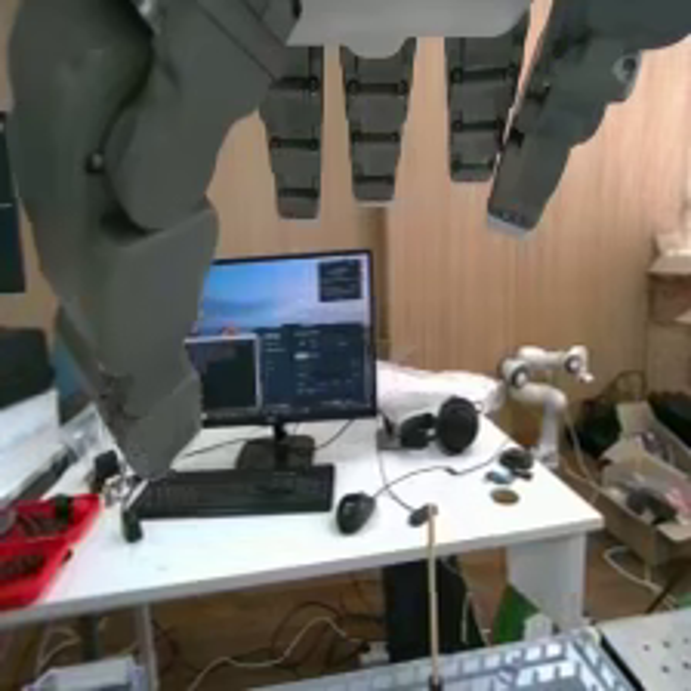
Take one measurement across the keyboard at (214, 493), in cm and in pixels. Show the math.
True size ≈ 43.5 cm
Opposite edges: (139, 496), (330, 489)
Size in the image = sqrt((330 - 139)^2 + (496 - 489)^2) = 191 px
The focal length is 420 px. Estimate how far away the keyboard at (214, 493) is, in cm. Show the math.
Distance from the camera = focal length * true size / size in the image = 420 * 43.5 / 191 = 95.7 cm
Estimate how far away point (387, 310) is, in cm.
268.7
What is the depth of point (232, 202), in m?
2.608
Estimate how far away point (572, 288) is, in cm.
290.6
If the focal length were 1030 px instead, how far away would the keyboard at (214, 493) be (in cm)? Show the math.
Distance from the camera = focal length * true size / size in the image = 1030 * 43.5 / 191 = 234.6 cm
